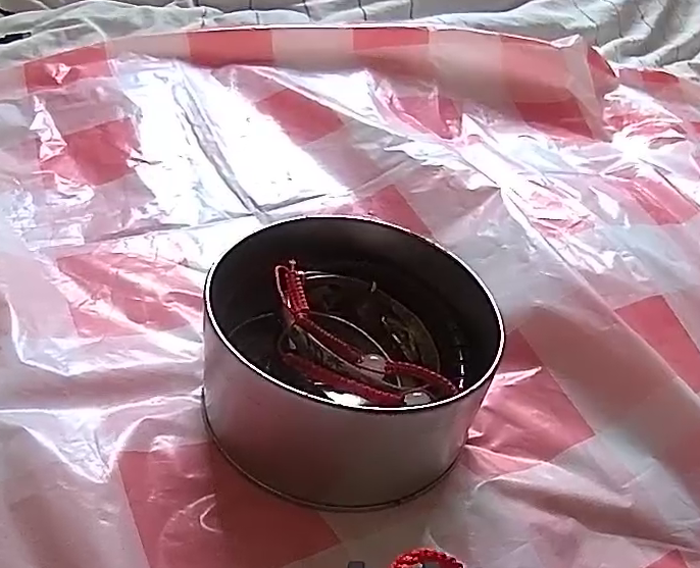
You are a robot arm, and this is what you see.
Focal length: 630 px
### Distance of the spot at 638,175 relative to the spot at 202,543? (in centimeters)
about 37 centimeters

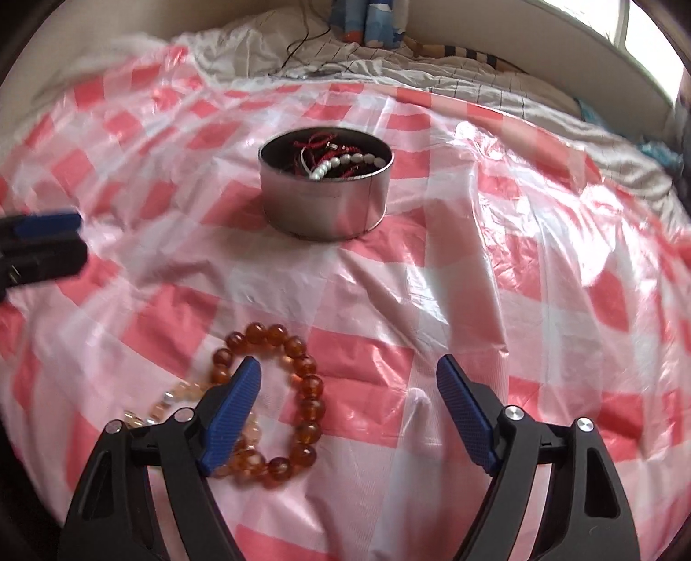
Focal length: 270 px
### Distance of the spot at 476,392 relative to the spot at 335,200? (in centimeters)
about 13 centimeters

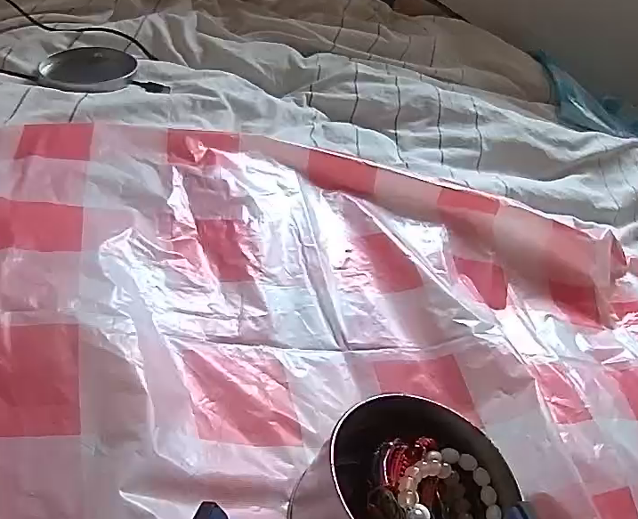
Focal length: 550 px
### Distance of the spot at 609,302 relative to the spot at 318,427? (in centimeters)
about 38 centimeters

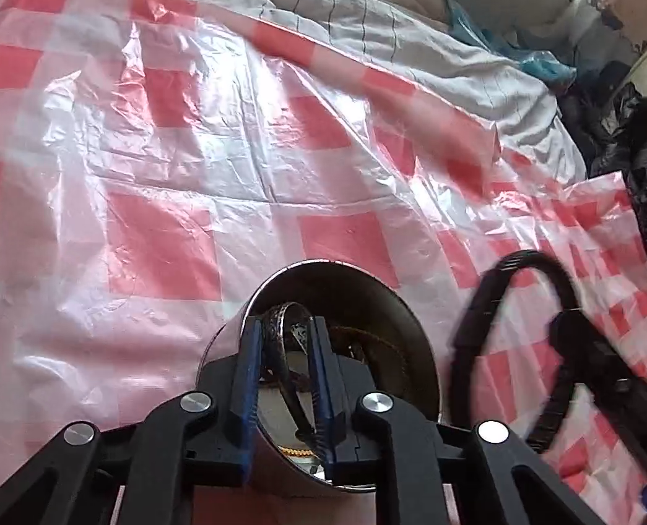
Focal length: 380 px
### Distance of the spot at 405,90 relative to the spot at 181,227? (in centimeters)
about 29 centimeters

